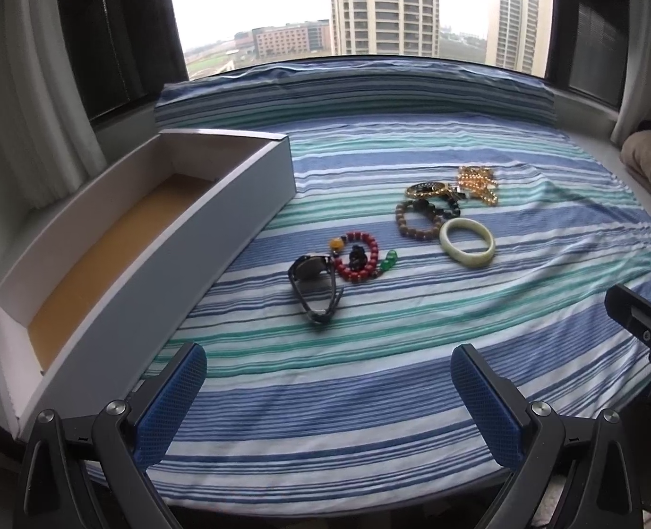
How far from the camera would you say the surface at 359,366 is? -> About 26.1 cm
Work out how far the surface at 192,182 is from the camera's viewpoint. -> About 50.2 cm
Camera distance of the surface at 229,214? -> About 32.6 cm
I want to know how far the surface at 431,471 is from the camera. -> About 18.7 cm
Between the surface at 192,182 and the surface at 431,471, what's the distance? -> About 56.9 cm
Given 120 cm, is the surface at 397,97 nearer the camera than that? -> Yes
